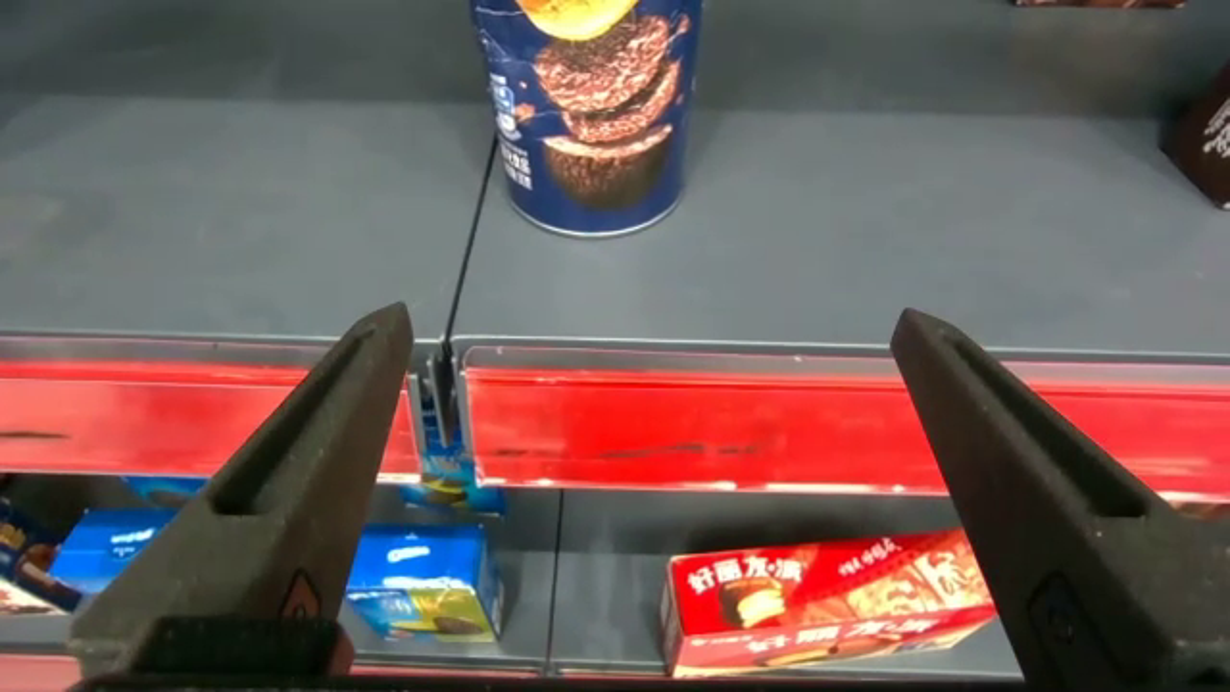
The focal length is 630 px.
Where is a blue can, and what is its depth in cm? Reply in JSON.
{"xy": [585, 116], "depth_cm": 19.0}
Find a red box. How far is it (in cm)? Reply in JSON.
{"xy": [827, 596], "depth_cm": 44.5}
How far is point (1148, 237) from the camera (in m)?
0.22
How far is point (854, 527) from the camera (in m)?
0.56
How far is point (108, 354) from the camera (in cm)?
19.5
